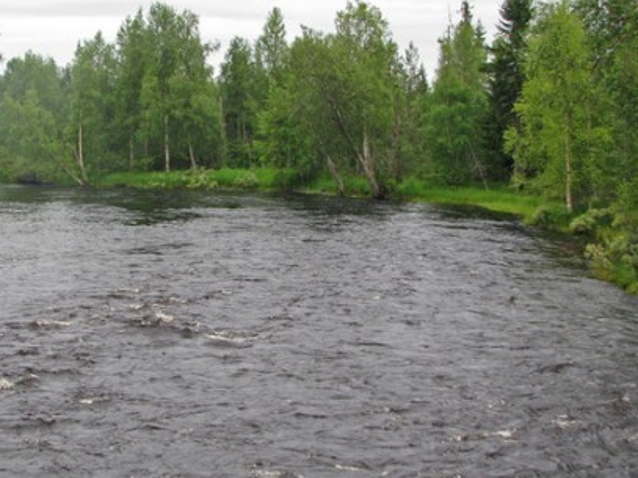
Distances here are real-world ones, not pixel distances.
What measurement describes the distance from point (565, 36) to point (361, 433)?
55.7m

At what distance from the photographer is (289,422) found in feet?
58.2

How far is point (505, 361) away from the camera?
2330cm

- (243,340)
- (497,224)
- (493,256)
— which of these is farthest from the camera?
(497,224)

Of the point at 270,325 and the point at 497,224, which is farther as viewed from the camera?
the point at 497,224

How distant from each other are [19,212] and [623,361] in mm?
53142

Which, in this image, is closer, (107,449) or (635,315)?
(107,449)

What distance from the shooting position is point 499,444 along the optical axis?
17.0 m

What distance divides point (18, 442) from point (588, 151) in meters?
54.4

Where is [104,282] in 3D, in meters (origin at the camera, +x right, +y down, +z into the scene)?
(-8.73, 1.78, 32.84)

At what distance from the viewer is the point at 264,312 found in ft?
93.5

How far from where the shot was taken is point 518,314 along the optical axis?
96.8ft

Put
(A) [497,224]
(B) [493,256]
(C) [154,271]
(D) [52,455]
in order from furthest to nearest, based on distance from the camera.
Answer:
1. (A) [497,224]
2. (B) [493,256]
3. (C) [154,271]
4. (D) [52,455]

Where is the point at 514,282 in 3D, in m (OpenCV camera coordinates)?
(8.02, 1.89, 35.77)

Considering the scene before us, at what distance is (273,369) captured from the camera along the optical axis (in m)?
21.7

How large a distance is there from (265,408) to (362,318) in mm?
9950

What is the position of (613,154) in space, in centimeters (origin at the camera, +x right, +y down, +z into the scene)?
(1265, -359, 3843)

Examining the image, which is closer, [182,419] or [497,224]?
[182,419]

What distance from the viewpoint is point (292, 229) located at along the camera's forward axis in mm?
53825

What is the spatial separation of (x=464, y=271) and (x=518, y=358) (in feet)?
47.8

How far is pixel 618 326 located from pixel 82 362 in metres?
17.2

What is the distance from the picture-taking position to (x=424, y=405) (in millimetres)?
19263

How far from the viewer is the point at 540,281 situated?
3654cm
